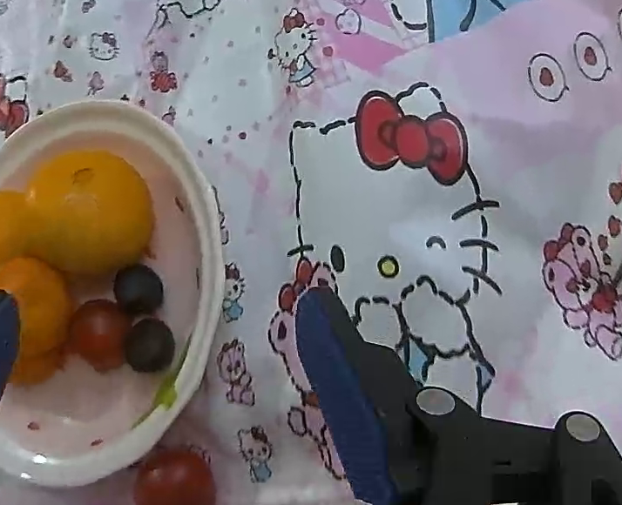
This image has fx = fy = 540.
Is the camera more than 6cm away from pixel (441, 408)? Write 1 for yes and 0 for no. 1
quick q: the tomato at (175, 486) under 10cm from the cam? Write 1 for yes and 0 for no. 0
Depth comparison between pixel (494, 331) and pixel (293, 202): which is farther? Reply in plain English. Between pixel (494, 331) and pixel (293, 202), the object deeper in the scene is pixel (293, 202).
